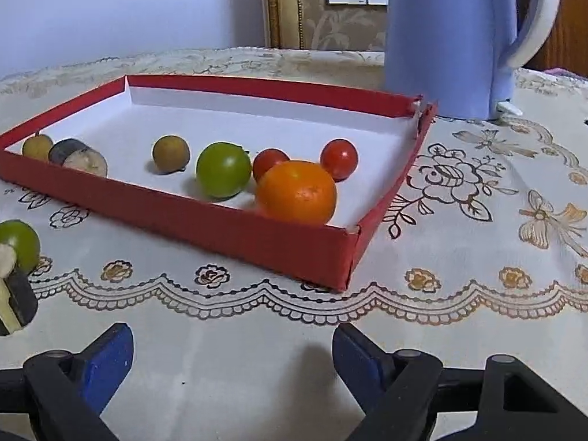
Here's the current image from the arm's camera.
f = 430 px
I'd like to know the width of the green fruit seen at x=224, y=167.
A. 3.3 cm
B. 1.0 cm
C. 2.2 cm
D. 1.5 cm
A
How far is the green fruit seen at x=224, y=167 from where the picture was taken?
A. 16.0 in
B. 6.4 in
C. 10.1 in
C
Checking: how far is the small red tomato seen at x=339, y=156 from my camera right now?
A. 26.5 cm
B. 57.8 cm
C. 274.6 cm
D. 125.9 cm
A
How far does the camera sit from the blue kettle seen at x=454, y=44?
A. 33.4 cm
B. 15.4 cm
A
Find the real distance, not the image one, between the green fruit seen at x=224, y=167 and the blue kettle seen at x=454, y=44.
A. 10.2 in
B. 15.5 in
A
